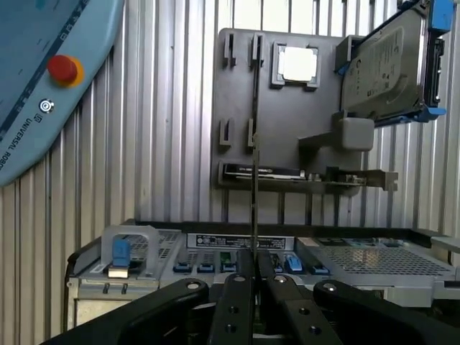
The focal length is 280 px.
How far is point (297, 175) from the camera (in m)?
0.315
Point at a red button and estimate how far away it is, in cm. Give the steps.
Pixel: (61, 67)
Opposite edges: (62, 55), (62, 81)
Apparent size = 81 - 55 = 26 px
Physical size ~ 3.0 cm
Distance from the camera = focal length * physical size / apparent size = 280 * 3.0 / 26 = 32.3 cm
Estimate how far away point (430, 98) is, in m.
0.242
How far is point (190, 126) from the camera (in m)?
0.386
